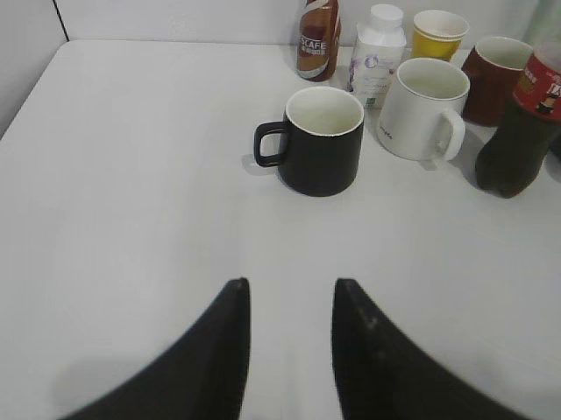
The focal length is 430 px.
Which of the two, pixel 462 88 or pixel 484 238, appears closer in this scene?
pixel 484 238

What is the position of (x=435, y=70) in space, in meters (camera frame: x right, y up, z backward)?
(0.181, 0.146, -0.508)

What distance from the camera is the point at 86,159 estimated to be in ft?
1.61

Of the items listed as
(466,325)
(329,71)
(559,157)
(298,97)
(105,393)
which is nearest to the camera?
(105,393)

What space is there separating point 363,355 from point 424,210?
0.40 metres

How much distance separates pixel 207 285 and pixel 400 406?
1.109 ft

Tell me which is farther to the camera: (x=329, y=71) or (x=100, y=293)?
(x=329, y=71)

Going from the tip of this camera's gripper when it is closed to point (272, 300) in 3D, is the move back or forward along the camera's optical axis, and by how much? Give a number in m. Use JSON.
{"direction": "forward", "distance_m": 0.260}

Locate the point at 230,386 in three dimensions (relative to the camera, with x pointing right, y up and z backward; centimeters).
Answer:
(-1.0, -4.0, -9.0)

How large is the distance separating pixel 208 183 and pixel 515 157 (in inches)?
12.58

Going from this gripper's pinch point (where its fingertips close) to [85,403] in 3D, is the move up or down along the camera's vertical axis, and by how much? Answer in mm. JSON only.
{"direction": "down", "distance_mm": 118}

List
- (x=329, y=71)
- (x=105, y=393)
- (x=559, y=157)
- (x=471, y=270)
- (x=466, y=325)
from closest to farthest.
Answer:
1. (x=105, y=393)
2. (x=466, y=325)
3. (x=471, y=270)
4. (x=559, y=157)
5. (x=329, y=71)

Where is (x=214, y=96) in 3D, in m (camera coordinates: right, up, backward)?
(-0.089, 0.133, -0.582)

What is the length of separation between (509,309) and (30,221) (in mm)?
456

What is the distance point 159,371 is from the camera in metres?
0.07

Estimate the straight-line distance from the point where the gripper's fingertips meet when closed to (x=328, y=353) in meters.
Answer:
0.25

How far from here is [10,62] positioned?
0.55 meters

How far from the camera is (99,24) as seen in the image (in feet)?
2.13

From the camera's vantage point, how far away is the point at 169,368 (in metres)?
0.07

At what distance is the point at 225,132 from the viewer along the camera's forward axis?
0.53 metres

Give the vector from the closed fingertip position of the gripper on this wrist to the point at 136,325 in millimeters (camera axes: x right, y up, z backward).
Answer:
(-123, -73, -241)

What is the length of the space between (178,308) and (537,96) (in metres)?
0.37

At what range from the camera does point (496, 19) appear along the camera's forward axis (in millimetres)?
674

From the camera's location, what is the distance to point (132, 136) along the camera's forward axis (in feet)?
1.70

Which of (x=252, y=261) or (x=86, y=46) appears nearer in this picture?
(x=252, y=261)

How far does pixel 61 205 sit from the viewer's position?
0.44 m
